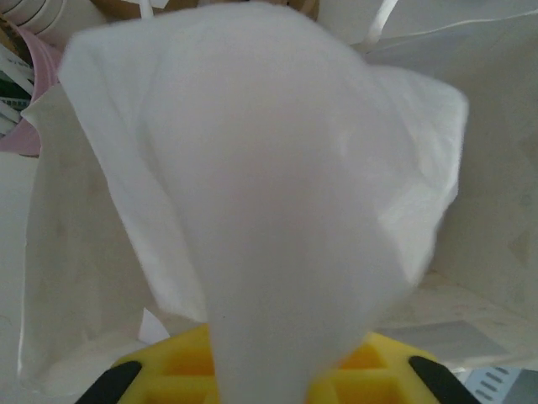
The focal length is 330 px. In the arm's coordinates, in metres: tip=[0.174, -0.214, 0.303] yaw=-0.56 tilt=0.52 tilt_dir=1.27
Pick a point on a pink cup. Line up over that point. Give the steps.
Pink cup: at (21, 140)
Where the gripper would land: (311, 243)
Error right in the image ≈ -0.233 m
Error up in the image ≈ 0.097 m
Image right, in the arm's axes = (cos(yaw), sin(yaw)) = (cos(-0.56), sin(-0.56)) = (0.847, -0.531)
Image up, in the arm's axes = (-sin(yaw), cos(yaw)) = (0.531, 0.847)
Move = error right × image right + error up × image up = -0.233 × (0.847, -0.531) + 0.097 × (0.531, 0.847) = (-0.146, 0.206) m
New position = tip + move = (0.174, -0.214) + (-0.146, 0.206) = (0.028, -0.008) m
Length of the move = √((-0.146)² + 0.206²) = 0.252 m
Lined up to begin with (within 0.02 m)? 0.252 ≥ 0.02, so no
